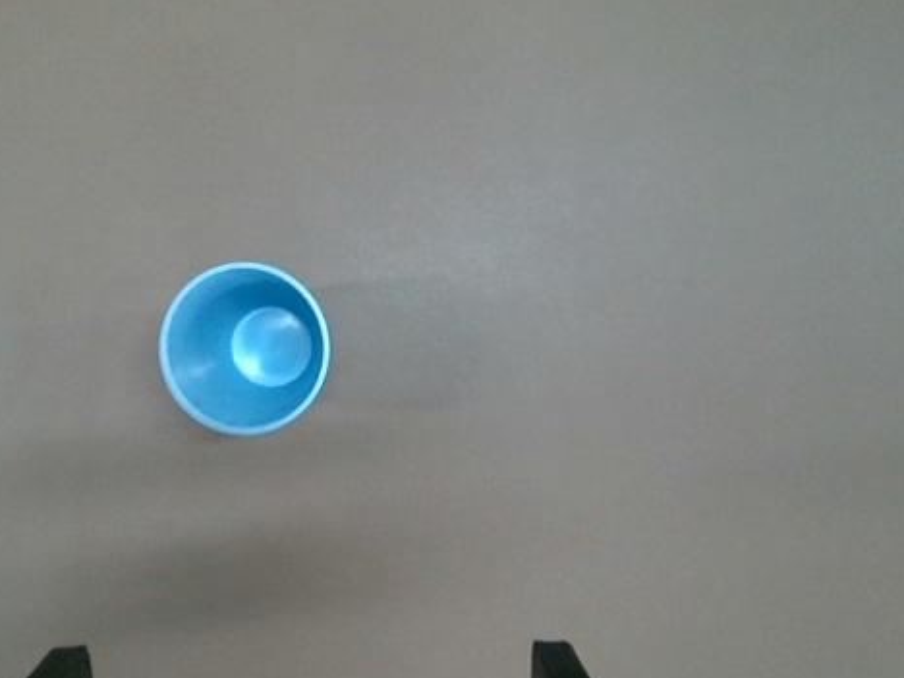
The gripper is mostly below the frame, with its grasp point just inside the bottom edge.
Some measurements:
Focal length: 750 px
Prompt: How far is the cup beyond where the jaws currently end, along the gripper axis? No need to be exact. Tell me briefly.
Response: Around 0.29 m forward.

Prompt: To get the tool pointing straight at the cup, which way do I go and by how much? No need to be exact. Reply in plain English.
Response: Needs 0.06 m left and 0.06 m up to point at the cup.

